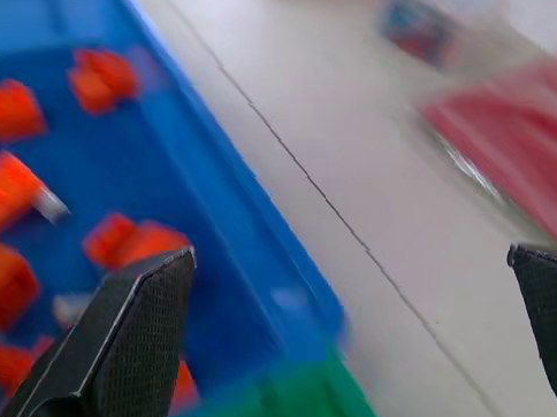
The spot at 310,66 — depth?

420 millimetres

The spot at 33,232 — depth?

252 millimetres

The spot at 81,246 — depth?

250 millimetres

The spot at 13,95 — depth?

303 millimetres

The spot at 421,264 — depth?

298 millimetres

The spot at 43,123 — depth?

303 millimetres

